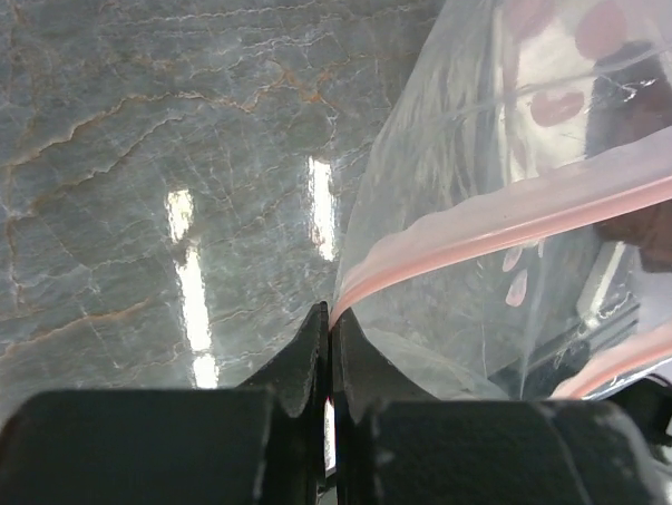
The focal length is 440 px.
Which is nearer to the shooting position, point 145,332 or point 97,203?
point 97,203

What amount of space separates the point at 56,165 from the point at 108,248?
4.8cm

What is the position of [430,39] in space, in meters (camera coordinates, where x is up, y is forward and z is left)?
(0.170, 0.348, -0.075)

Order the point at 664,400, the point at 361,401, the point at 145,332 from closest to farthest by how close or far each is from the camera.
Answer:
the point at 361,401
the point at 145,332
the point at 664,400

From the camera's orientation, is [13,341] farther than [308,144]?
No

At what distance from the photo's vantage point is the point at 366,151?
32.9cm

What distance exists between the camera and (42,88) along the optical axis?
205 millimetres

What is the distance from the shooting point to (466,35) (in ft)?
1.20

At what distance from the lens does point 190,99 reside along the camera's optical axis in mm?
246

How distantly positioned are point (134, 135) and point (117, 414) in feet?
0.76

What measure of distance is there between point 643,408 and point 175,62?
56.0 centimetres

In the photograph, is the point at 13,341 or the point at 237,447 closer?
the point at 237,447

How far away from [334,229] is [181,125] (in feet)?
0.42

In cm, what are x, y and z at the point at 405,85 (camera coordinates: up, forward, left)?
(13.0, 34.0, -5.4)

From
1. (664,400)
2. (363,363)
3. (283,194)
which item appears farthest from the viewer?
(664,400)

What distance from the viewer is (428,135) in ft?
1.18

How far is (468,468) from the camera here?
0.03 m

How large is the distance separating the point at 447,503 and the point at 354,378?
0.06 meters

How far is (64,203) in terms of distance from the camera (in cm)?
21.8

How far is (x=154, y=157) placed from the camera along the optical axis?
0.24m

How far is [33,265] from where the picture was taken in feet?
0.70

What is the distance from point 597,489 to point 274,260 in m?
0.28

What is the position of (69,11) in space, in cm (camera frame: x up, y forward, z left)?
(11.4, 20.6, 12.6)
